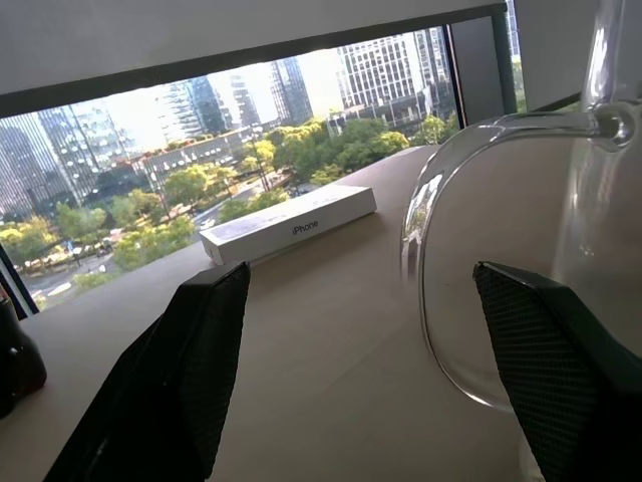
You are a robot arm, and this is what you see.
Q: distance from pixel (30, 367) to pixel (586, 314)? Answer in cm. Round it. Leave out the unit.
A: 27
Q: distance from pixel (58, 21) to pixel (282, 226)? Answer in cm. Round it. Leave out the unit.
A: 43
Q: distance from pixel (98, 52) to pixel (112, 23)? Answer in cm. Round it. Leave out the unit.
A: 5
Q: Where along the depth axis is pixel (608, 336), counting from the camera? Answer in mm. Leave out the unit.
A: 67
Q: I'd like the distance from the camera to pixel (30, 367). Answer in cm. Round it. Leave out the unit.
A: 23
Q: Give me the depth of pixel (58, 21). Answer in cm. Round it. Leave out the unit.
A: 51
